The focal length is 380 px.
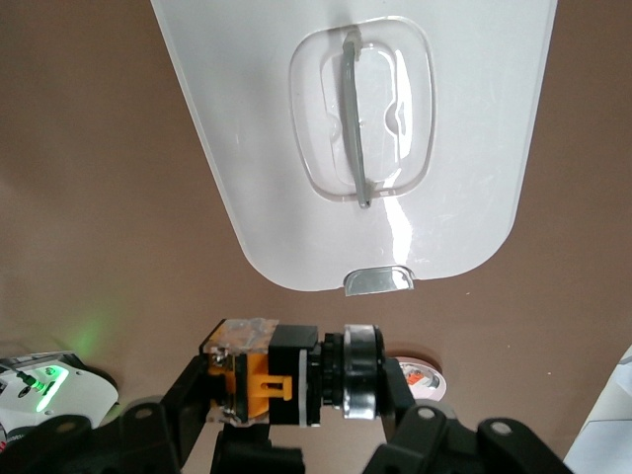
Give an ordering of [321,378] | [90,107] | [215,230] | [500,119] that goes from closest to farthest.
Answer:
[321,378], [500,119], [90,107], [215,230]

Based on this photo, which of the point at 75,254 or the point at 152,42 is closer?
the point at 152,42

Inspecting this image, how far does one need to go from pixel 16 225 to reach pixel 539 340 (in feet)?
2.72

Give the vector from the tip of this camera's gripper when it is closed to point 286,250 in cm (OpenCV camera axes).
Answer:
(-1.8, -5.4, 17.2)

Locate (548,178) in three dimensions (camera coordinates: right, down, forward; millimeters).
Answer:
(278, -76, 459)

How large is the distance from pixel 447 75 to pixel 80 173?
1.433 ft

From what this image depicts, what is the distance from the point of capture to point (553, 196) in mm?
475

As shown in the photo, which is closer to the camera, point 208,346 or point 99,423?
point 208,346

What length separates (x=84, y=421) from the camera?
10.6 cm

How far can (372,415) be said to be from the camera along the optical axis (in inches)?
5.36

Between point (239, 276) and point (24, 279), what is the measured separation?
1.108ft

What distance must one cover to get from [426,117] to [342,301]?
383 mm

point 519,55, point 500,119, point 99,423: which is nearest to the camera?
point 519,55

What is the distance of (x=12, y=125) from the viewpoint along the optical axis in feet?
1.41

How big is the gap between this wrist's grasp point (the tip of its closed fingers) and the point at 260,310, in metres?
0.47

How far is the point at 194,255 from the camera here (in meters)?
0.55

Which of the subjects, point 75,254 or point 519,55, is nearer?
point 519,55

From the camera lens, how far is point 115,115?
420 millimetres

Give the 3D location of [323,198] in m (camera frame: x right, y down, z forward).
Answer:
(0.003, -0.034, 0.304)

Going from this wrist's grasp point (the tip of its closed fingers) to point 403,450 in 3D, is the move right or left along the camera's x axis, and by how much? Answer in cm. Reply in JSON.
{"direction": "right", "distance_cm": 3.0}

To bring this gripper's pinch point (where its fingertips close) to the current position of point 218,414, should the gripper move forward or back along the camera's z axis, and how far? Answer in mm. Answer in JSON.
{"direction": "back", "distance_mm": 29}

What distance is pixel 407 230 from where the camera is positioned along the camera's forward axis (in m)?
0.32

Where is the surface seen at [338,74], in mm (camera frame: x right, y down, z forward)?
(12, -109, 249)

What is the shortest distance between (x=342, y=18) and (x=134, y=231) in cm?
41.4

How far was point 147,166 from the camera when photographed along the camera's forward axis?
45.9 cm

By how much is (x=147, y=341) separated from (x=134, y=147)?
0.38 m

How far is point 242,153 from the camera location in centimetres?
28.3
